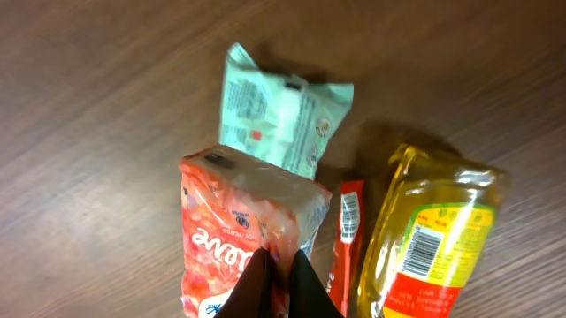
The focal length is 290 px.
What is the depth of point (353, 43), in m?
0.19
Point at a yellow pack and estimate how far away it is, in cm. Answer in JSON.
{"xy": [434, 230], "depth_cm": 16.2}
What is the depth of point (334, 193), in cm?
20.9
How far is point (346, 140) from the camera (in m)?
0.20
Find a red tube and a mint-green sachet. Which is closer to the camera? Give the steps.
Red tube: at (348, 224), depth: about 19.6 cm
Mint-green sachet: at (283, 111), depth: about 17.1 cm
Depths: 17.1 < 19.6
Closer: mint-green sachet
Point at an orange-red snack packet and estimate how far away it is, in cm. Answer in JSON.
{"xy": [235, 230], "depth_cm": 8.6}
